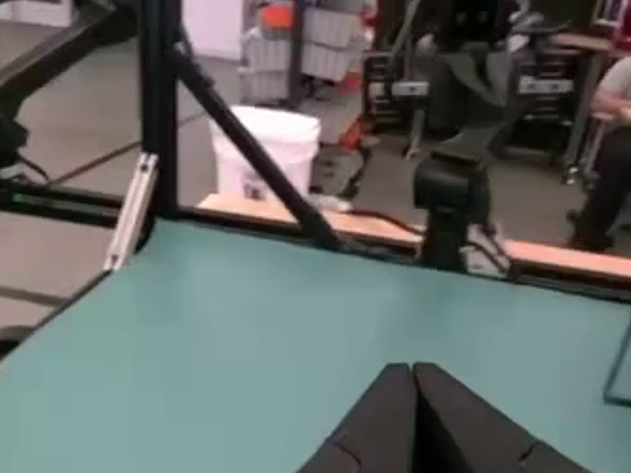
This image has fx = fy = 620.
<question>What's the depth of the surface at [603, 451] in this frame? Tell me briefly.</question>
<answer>Maybe 19.0 inches.</answer>
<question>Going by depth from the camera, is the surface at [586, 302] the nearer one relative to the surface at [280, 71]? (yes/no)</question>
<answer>yes</answer>
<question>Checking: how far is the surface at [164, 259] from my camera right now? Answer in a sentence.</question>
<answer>The camera is 28.6 inches from the surface at [164, 259].</answer>
